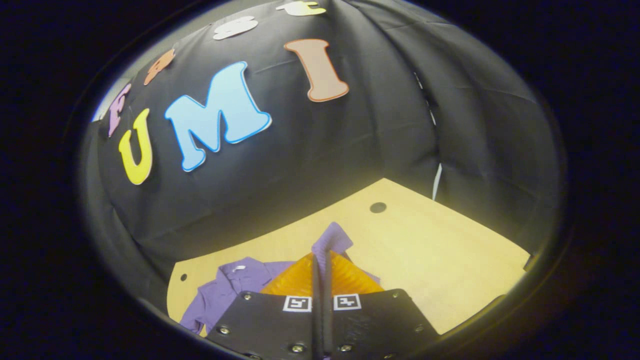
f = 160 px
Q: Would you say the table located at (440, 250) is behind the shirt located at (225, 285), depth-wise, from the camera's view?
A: nope
